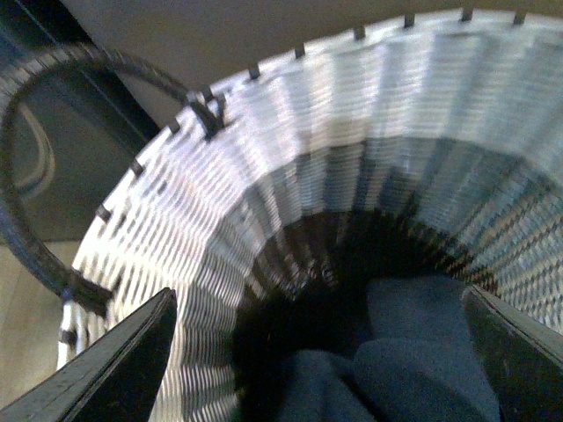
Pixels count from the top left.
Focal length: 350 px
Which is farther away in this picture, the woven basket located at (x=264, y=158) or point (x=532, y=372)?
the woven basket located at (x=264, y=158)
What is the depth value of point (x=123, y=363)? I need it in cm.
7.5 centimeters
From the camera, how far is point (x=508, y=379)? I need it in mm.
82 millimeters
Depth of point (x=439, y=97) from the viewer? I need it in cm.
30.2 centimeters
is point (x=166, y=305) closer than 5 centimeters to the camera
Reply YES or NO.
NO
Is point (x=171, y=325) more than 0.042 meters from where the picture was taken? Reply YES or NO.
YES
